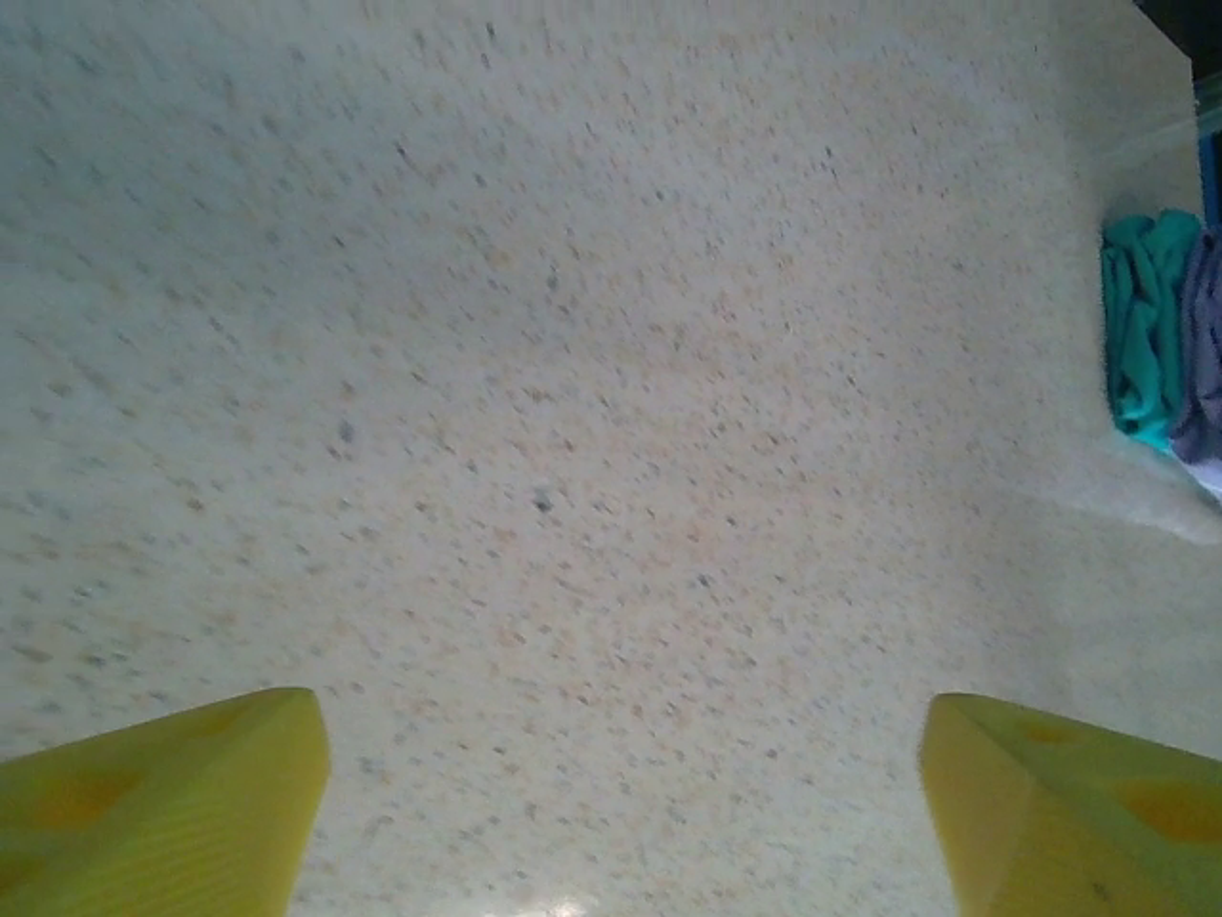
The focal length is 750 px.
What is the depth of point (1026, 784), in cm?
7.1
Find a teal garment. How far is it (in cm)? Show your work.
Pixel: (1148, 249)
Edge pixels: (1130, 434), (1154, 219)
Size in the image = √((1154 - 1130)² + (434 - 219)²) = 216 px
Actual size ≈ 14.1 cm
Depth = focal length × actual size / size in the image = 750 × 14.1 / 216 = 49.0 cm
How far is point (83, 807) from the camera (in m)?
0.073
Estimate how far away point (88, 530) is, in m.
0.167
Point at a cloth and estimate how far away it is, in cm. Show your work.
Pixel: (1198, 421)
Edge pixels: (1196, 245), (1196, 478)
Size in the image = 478 - 245 = 233 px
Actual size ≈ 14.7 cm
Depth = focal length × actual size / size in the image = 750 × 14.7 / 233 = 47.3 cm
